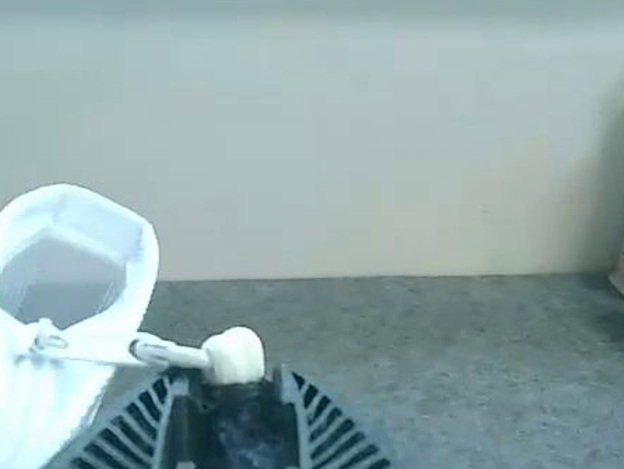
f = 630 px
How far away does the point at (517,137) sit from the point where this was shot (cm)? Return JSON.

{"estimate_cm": 54.2}

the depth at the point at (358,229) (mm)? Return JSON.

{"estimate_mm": 536}

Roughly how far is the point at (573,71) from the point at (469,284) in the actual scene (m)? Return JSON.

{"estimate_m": 0.191}

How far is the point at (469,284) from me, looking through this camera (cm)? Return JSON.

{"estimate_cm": 52.3}

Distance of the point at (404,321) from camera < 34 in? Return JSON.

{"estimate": true}

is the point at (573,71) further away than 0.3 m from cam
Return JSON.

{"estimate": true}

